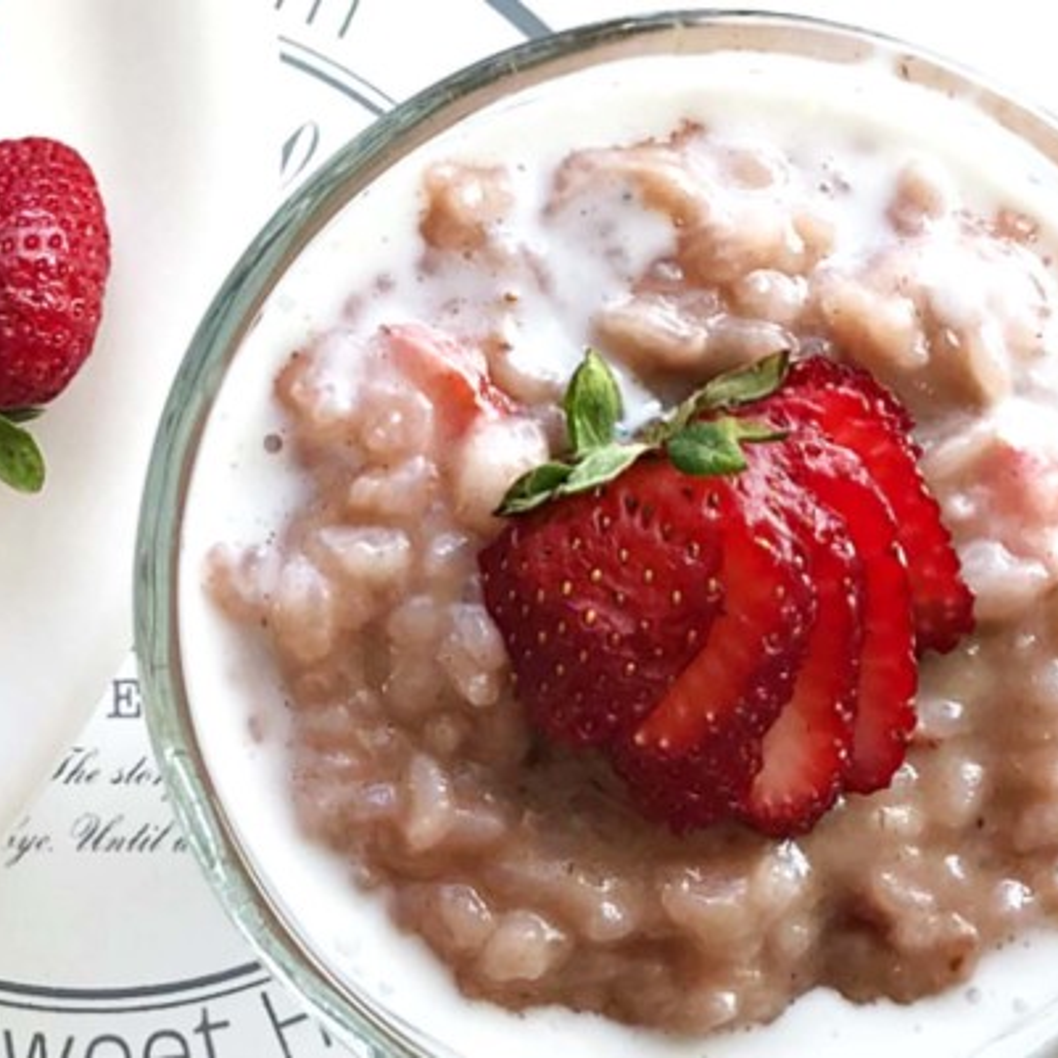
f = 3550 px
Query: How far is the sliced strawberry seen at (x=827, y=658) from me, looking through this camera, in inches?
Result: 12.4 in
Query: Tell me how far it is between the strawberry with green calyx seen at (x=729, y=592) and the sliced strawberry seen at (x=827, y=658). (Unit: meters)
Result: 0.012 m
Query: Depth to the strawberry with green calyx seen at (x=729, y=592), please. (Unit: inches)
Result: 12.2 in
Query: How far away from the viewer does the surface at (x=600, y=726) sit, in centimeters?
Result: 31.8 cm
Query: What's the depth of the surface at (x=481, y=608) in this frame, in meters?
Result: 0.320 m
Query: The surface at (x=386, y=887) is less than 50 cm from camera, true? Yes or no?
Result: yes
